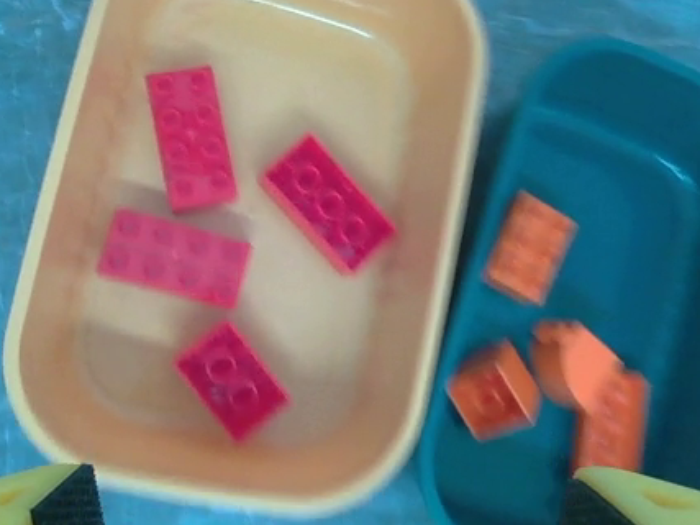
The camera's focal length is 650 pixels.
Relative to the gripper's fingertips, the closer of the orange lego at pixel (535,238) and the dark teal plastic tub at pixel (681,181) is the orange lego.
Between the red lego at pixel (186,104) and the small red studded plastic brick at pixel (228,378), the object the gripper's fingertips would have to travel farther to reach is the red lego.
